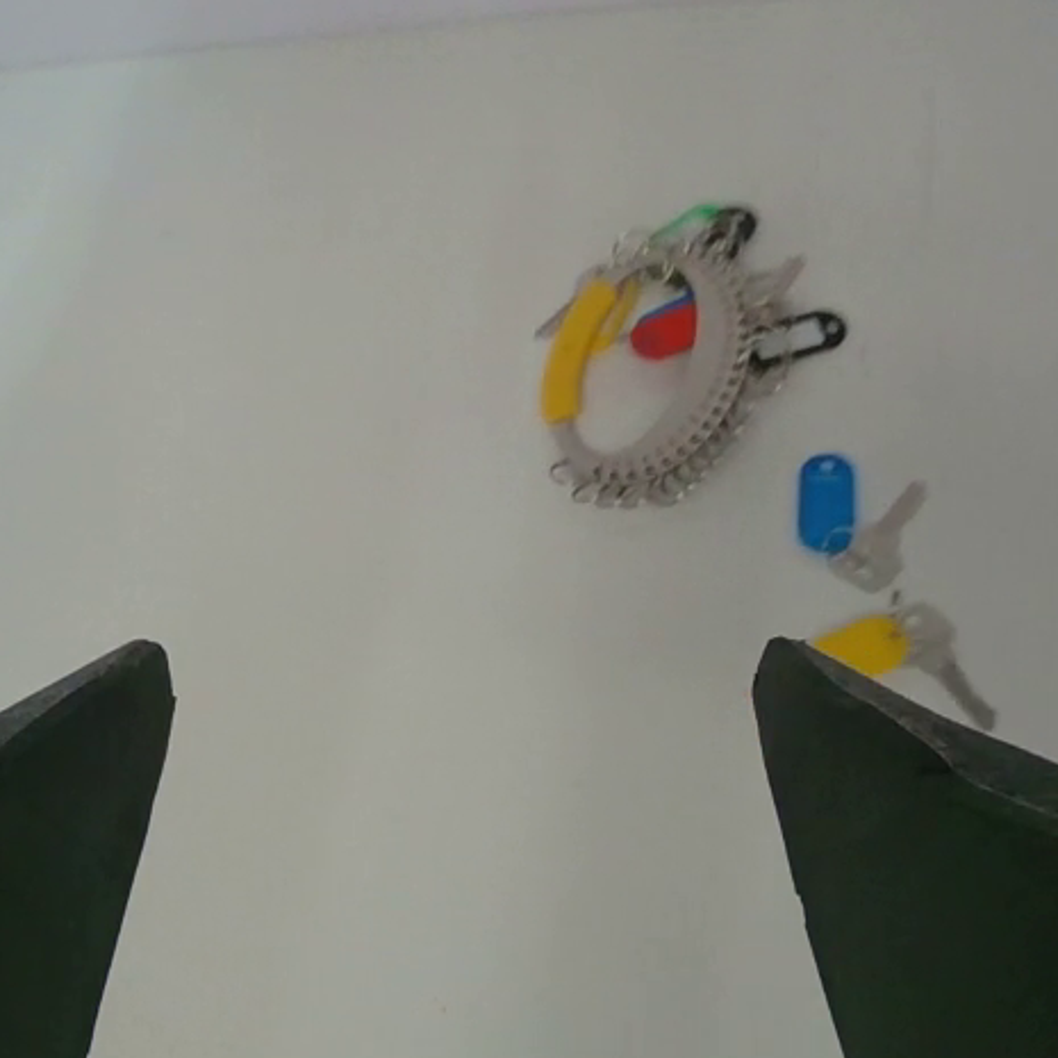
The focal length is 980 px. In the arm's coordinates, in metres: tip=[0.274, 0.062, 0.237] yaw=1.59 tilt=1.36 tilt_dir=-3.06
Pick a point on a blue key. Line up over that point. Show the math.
Blue key: pixel (827, 501)
Where the gripper would land: (651, 875)
Offset right in the image: about 0.084 m
Offset up in the image: about 0.145 m
Image right, in the arm's axes = (cos(yaw), sin(yaw)) = (cos(1.59), sin(1.59)) = (-0.019, 1.000)
Image up, in the arm's axes = (-sin(yaw), cos(yaw)) = (-1.000, -0.019)
Move = offset right * image right + offset up * image up = 0.084 * (-0.019, 1.000) + 0.145 * (-1.000, -0.019) = (-0.147, 0.081) m
New position = tip + move = (0.274, 0.062) + (-0.147, 0.081) = (0.127, 0.143) m
Distance to move = sqrt((-0.147)^2 + 0.081^2) = 0.168 m
Lined up already (within 0.02 m)? 0.168 >= 0.02, so no
